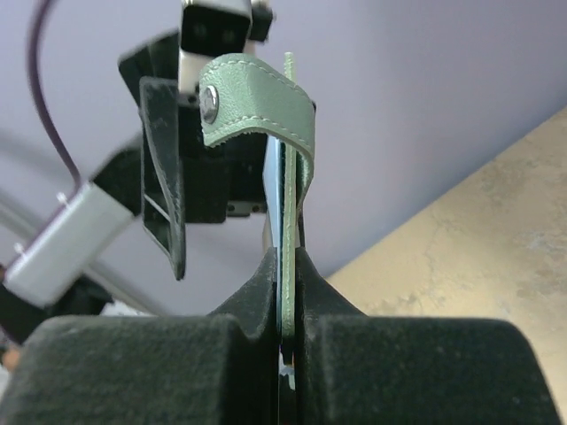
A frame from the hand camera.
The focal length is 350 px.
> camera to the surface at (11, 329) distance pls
386 mm
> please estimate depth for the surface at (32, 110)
588 mm
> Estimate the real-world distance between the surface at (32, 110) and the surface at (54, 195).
158 mm
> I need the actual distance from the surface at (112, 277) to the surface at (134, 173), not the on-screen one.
511 mm
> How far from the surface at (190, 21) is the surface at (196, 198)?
111 mm
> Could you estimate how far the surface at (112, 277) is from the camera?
752 mm
